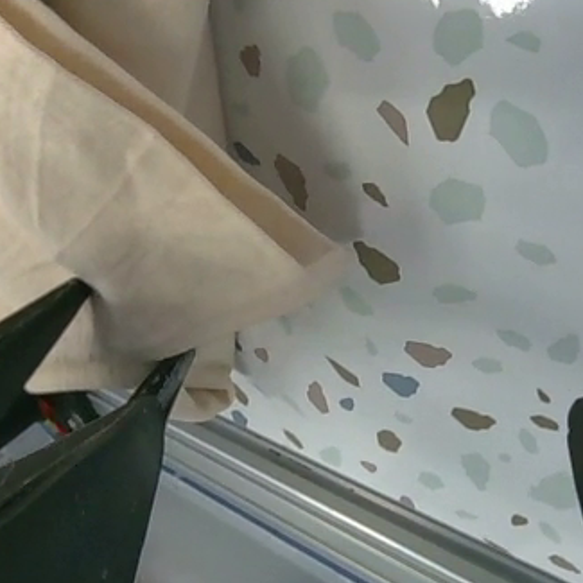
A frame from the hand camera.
1. What is the lateral distance, with direction, from the gripper tips to the cloth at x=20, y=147?
My estimate is 3.6 inches left.
2. How far ahead of your fingertips is the cloth, counting only the way the gripper faces?
2.9 inches.
